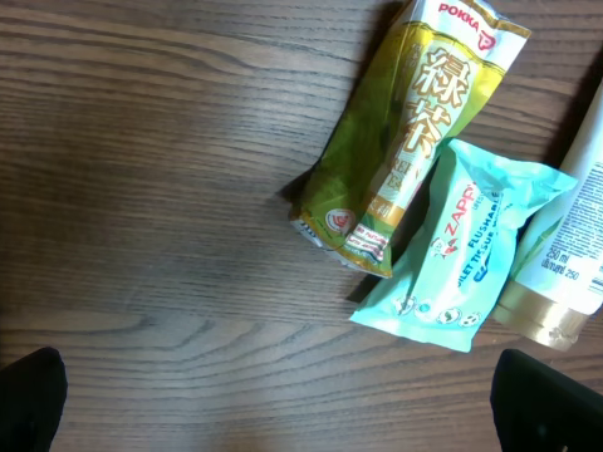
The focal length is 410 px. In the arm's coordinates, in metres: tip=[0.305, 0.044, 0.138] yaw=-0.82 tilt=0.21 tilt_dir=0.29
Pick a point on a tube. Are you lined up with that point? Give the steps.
Tube: at (587, 230)
Going straight down, the gripper lands at: (246, 219)
Offset right in the picture ≈ 0.178 m
Offset up in the picture ≈ 0.001 m
Picture right, in the arm's axes = (cos(yaw), sin(yaw)) = (cos(-0.82), sin(-0.82)) = (0.682, -0.731)
Picture up, in the arm's axes = (-sin(yaw), cos(yaw)) = (0.731, 0.682)
Move = offset right * picture right + offset up * picture up = 0.178 * (0.682, -0.731) + 0.001 * (0.731, 0.682) = (0.122, -0.129) m
New position = tip + move = (0.305, 0.044) + (0.122, -0.129) = (0.427, -0.085) m
Length of the move = sqrt(0.122^2 + (-0.129)^2) = 0.178 m
Lined up (within 0.02 m)? 0.178 >= 0.02, so no
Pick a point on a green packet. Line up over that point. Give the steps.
Green packet: at (427, 305)
Going straight down, the gripper lands at: (246, 219)
Offset right in the picture ≈ 0.101 m
Offset up in the picture ≈ -0.045 m
Picture right, in the arm's axes = (cos(yaw), sin(yaw)) = (cos(-0.82), sin(-0.82)) = (0.682, -0.731)
Picture up, in the arm's axes = (-sin(yaw), cos(yaw)) = (0.731, 0.682)
Move = offset right * picture right + offset up * picture up = 0.101 * (0.682, -0.731) + (-0.045) * (0.731, 0.682) = (0.036, -0.105) m
New position = tip + move = (0.305, 0.044) + (0.036, -0.105) = (0.341, -0.061) m
Length of the move = sqrt(0.036^2 + (-0.105)^2) = 0.111 m
Lined up before the move (within 0.02 m)? 0.111 >= 0.02, so no
